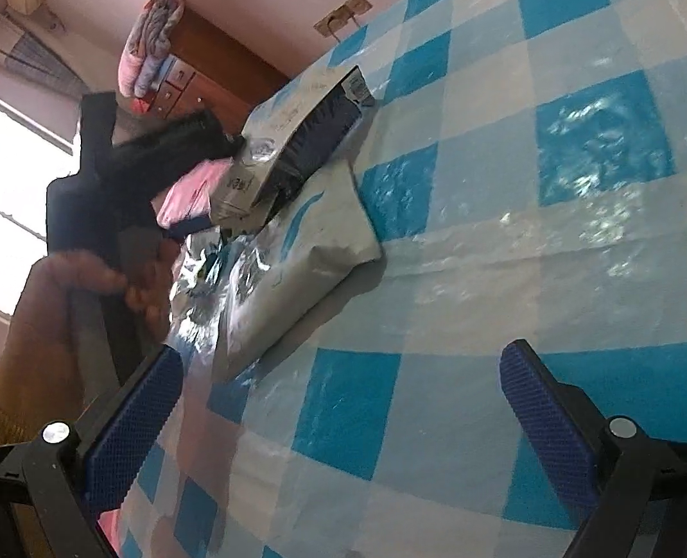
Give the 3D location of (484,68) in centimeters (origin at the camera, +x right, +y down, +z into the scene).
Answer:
(8.2, -11.9, 19.4)

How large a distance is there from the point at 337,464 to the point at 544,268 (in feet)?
0.391

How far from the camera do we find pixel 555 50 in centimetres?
15.6

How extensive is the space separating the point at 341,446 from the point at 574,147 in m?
0.162

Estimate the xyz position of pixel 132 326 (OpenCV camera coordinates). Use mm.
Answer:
(-117, 29, 198)

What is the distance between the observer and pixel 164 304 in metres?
0.222

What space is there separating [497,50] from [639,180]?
129 millimetres

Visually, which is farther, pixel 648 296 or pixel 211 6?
pixel 211 6

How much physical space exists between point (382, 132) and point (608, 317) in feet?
0.614

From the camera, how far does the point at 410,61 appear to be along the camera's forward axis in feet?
0.849

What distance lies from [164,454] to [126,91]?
2.381 meters

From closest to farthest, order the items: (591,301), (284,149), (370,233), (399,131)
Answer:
(591,301) → (370,233) → (399,131) → (284,149)

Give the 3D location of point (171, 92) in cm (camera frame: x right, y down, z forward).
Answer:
(-105.2, -110.1, 203.6)

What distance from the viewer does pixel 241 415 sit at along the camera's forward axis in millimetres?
237

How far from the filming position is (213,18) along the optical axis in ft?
5.569

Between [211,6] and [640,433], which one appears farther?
[211,6]

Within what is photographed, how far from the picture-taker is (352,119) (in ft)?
0.905

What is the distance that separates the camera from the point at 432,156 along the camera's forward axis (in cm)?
20.0

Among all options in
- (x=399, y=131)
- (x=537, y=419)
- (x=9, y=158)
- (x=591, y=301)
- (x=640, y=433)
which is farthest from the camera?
(x=9, y=158)

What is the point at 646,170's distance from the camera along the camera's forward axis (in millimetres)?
106

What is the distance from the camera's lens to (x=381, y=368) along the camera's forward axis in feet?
0.560

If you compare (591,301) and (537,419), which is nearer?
(537,419)

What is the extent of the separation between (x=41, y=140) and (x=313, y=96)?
3.129 m
